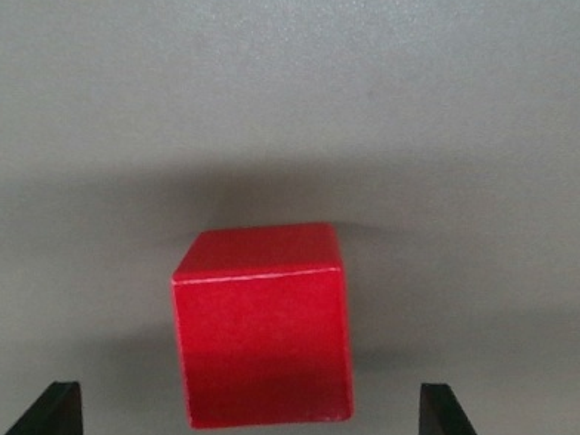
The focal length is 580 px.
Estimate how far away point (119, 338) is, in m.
0.213
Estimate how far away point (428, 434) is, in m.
0.140
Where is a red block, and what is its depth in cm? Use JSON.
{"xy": [259, 292], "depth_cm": 15.7}
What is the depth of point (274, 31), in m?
0.196
